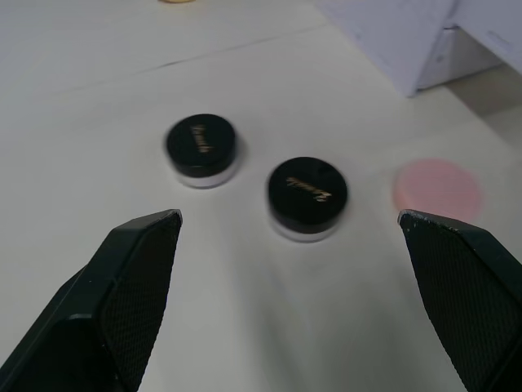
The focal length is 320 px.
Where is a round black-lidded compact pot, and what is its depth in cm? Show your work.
Pixel: (308, 195)
Edge pixels: (308, 158), (308, 241)
Size in pixels = 241 − 158 = 83 px
Actual size ≈ 5.3 cm
Depth = focal length × actual size ÷ size in pixels = 320 × 5.3 ÷ 83 = 20.4 cm
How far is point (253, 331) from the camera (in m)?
0.174
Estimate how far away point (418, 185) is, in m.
0.206
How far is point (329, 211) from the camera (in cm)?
19.2
